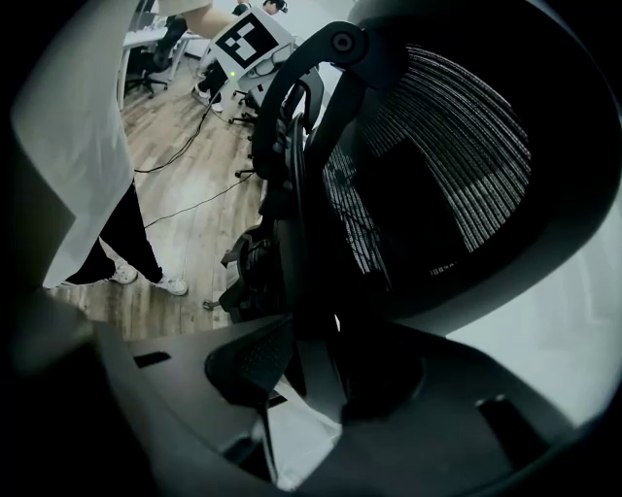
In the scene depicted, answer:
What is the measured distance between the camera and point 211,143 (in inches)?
45.31

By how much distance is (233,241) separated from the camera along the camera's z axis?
1045 mm

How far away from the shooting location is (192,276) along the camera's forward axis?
2.528 ft

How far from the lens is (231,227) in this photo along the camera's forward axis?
1.068 m

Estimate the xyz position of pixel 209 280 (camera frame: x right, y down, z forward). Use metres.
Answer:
(-0.685, 0.213, 0.836)

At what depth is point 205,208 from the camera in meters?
0.962

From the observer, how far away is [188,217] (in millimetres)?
850

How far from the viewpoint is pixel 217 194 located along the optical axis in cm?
106.2

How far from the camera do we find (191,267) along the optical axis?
78.3 cm

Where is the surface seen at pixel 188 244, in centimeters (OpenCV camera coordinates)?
(-83.9, -2.4, 80.7)

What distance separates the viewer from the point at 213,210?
1002 mm
